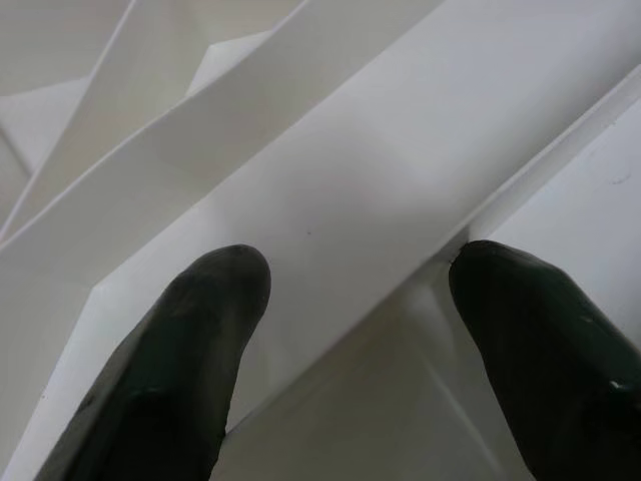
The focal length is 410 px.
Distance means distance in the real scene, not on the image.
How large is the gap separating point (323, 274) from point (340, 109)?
68mm

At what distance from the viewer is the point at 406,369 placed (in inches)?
3.84

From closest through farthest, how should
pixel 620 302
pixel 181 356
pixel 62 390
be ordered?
1. pixel 181 356
2. pixel 620 302
3. pixel 62 390

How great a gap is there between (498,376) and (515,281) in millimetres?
19

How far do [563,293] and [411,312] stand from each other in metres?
0.042

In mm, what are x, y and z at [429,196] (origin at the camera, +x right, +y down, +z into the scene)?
(30, -12, 120)

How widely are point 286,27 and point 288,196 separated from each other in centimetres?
5.5

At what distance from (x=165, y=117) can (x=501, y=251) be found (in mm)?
102

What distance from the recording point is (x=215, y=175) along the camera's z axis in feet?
0.477

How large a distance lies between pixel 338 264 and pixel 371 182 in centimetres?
3.1

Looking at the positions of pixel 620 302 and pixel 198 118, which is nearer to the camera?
pixel 620 302

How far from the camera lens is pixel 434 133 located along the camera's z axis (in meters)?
0.130

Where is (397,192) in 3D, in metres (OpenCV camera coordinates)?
(0.021, -0.013, 0.124)

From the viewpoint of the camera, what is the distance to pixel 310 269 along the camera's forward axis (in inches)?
4.71

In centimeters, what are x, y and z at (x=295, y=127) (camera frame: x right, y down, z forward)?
(-1.1, -4.0, 15.1)

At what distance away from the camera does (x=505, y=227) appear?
0.111m

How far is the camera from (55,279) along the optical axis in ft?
0.429

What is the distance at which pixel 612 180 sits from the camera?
0.110 m

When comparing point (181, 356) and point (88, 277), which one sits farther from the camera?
point (88, 277)

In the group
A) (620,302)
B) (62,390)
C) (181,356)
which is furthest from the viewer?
(62,390)

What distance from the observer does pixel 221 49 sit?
7.13 inches

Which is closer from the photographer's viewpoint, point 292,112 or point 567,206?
point 567,206

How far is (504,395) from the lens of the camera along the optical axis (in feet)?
0.248
